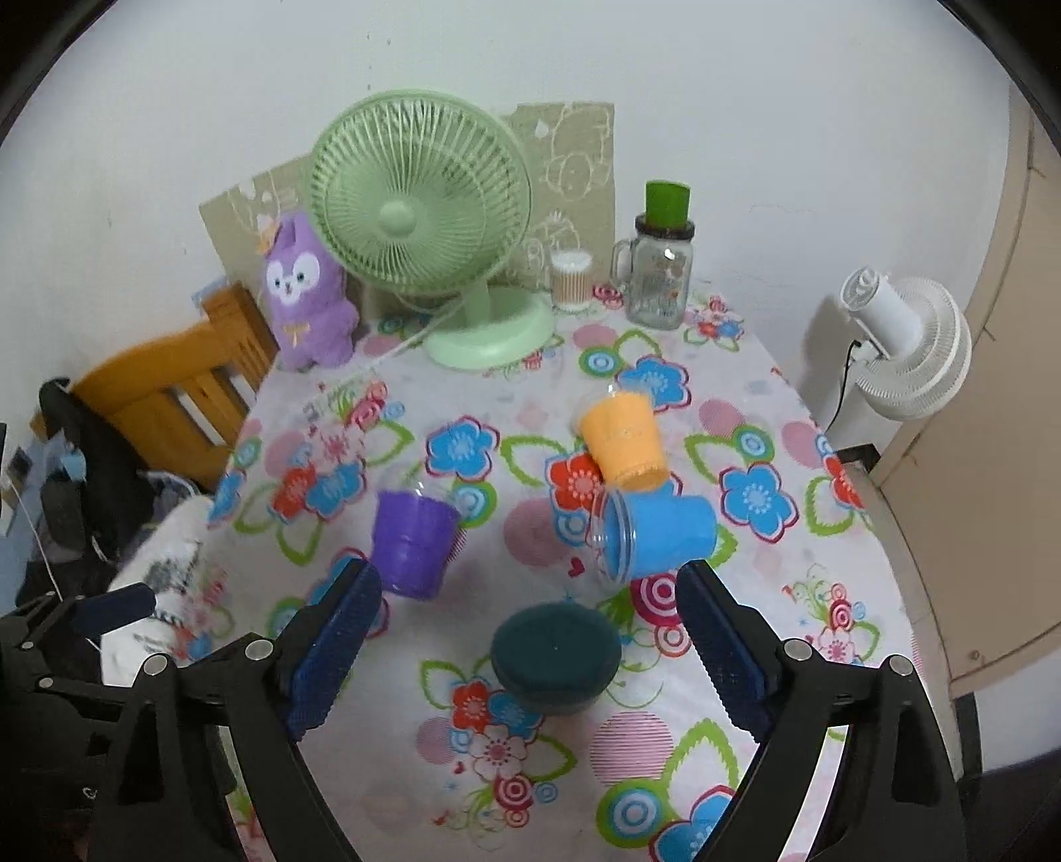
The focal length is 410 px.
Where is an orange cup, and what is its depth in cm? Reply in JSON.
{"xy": [617, 423], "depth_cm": 33.1}
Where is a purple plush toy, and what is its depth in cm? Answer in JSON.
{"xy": [315, 318], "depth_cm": 47.2}
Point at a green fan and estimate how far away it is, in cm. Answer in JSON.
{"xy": [418, 181], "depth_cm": 26.6}
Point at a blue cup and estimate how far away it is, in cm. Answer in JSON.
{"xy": [638, 534], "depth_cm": 25.8}
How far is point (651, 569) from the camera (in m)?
0.266
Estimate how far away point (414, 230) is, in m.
0.304
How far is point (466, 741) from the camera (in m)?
0.238
